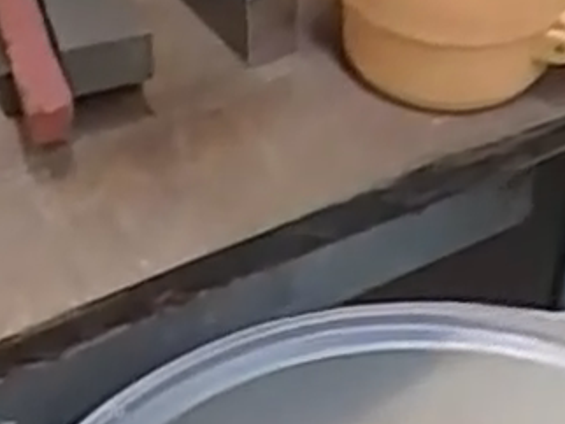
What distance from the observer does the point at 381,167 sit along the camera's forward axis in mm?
325

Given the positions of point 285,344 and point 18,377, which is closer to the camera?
point 285,344

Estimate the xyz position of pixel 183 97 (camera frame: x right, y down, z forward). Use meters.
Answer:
(-0.027, -0.032, 0.346)

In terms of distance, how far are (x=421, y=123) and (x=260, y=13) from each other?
56 mm

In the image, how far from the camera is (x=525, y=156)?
1.125ft

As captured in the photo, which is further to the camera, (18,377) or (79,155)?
(79,155)

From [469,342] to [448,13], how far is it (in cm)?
11.3

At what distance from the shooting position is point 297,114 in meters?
0.343

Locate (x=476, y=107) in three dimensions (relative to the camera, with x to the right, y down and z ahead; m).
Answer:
(0.052, -0.028, 0.343)

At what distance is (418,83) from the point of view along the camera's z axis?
337 millimetres

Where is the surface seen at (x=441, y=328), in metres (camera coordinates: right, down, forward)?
(0.028, 0.021, 0.225)

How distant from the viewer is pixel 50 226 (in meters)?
0.315

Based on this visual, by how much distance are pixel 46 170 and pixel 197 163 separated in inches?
1.58

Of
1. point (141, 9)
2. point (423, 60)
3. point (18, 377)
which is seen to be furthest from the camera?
point (141, 9)

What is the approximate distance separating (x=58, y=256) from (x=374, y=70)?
0.332ft

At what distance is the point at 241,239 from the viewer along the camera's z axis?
1.026 feet

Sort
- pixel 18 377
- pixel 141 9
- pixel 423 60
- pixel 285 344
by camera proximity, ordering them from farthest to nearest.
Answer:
1. pixel 141 9
2. pixel 423 60
3. pixel 18 377
4. pixel 285 344

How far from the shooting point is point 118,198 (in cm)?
32.3

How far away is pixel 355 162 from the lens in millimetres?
327

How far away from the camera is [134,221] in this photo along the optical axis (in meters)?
0.314

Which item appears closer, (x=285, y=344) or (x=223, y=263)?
(x=285, y=344)

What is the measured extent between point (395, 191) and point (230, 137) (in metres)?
0.048
